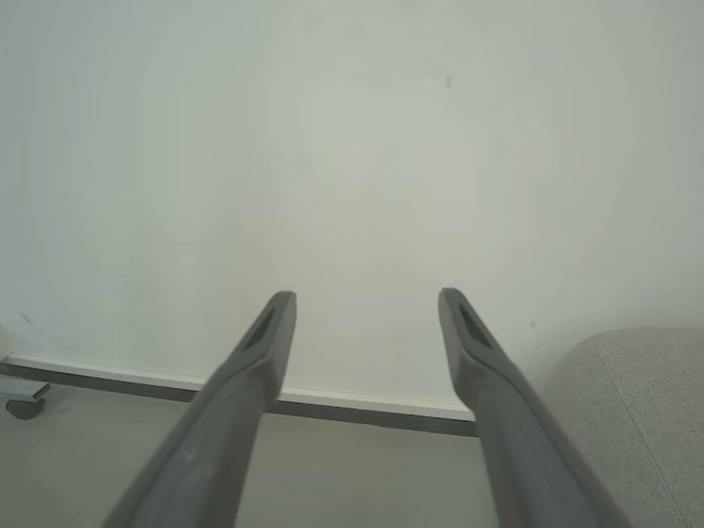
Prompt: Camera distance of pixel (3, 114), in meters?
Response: That's 0.59m.

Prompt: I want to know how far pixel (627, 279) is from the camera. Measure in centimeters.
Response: Depth: 45cm.

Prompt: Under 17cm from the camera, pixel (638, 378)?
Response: No

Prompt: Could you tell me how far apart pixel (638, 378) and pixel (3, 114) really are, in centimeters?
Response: That's roughly 92cm.

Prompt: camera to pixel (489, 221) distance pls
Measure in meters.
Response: Around 0.47m.

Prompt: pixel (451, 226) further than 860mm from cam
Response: No

